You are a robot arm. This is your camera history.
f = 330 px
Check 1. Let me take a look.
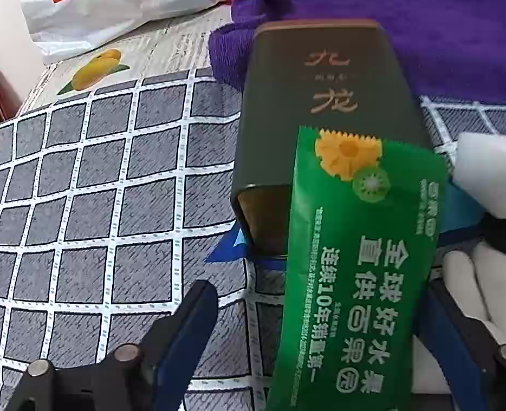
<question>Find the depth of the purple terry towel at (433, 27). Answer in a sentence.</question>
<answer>From the lens, the purple terry towel at (433, 27) is about 10 in away.</answer>
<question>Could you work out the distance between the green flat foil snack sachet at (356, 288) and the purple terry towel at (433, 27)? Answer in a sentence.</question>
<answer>As the crow flies, the green flat foil snack sachet at (356, 288) to the purple terry towel at (433, 27) is 11 in.</answer>
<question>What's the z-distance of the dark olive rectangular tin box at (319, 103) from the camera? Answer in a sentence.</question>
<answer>The dark olive rectangular tin box at (319, 103) is at a depth of 5 in.</answer>
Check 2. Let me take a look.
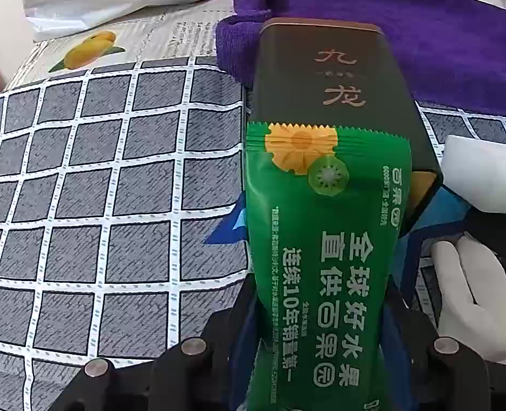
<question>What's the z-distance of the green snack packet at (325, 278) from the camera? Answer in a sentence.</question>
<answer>The green snack packet at (325, 278) is at a depth of 4 in.</answer>
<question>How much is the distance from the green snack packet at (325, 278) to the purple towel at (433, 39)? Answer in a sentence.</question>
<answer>The distance separating the green snack packet at (325, 278) and the purple towel at (433, 39) is roughly 12 in.</answer>
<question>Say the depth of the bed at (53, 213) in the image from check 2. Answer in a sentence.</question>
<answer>Relative to the camera, the bed at (53, 213) in the image from check 2 sits at a depth of 7 in.</answer>
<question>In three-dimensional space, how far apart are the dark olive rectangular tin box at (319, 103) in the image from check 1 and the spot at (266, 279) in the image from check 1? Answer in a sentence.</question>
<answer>As the crow flies, the dark olive rectangular tin box at (319, 103) in the image from check 1 to the spot at (266, 279) in the image from check 1 is 3 in.</answer>
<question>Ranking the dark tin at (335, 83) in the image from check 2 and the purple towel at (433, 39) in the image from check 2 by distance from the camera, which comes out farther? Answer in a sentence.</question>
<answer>Looking at the dark tin at (335, 83) in the image from check 2 and the purple towel at (433, 39) in the image from check 2, the one further back is the purple towel.</answer>
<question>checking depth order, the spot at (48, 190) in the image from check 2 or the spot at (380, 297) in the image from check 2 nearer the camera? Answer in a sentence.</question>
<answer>Between the spot at (48, 190) in the image from check 2 and the spot at (380, 297) in the image from check 2, the one more in the foreground is the spot at (380, 297) in the image from check 2.</answer>
